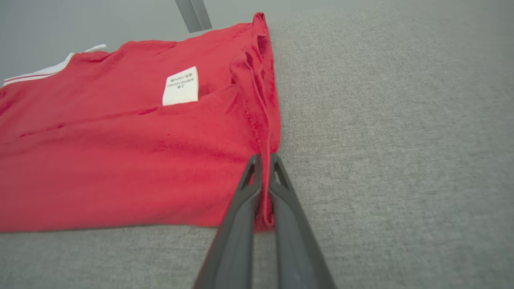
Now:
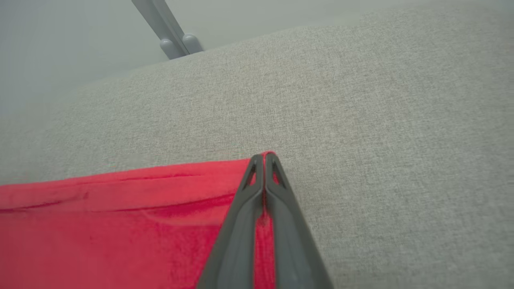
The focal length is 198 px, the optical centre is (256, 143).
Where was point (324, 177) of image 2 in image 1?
[361, 69]
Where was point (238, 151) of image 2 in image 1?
[277, 58]
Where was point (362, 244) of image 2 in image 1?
[405, 107]
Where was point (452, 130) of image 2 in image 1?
[473, 43]
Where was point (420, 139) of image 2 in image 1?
[445, 48]
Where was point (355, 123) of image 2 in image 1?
[385, 40]
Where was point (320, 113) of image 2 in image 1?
[352, 36]
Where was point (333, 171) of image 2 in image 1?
[369, 66]
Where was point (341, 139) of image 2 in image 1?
[374, 48]
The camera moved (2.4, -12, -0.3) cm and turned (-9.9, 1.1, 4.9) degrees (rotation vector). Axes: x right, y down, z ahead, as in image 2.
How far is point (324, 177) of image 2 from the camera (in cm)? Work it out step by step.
Same point in image 1: (361, 69)
Lens distortion: small
With the camera's turn undone = (361, 69) rotated by (9.9, -1.1, -4.9) degrees = (357, 18)
Disparity in y = 18 - 177 = -159 px
Pixels from centre = 18 - 143 = -125 px
Depth = (focal length · move down - pixels from centre · move ahead) / disparity = (198 · (-12) - (-125) · (-0.3)) / (-159) = (-2376 - 37.5) / (-159) = -2413.5 / (-159) = 15.2 cm
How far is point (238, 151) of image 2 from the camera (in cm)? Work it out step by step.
Same point in image 1: (277, 58)
Lens distortion: small
With the camera's turn undone = (277, 58) rotated by (9.9, -1.1, -4.9) degrees = (265, 12)
Disparity in y = 12 - 151 = -139 px
Pixels from centre = 12 - 143 = -131 px
Depth = (focal length · move down - pixels from centre · move ahead) / disparity = (198 · (-12) - (-131) · (-0.3)) / (-139) = (-2376 - 39.3) / (-139) = -2415.3 / (-139) = 17.4 cm
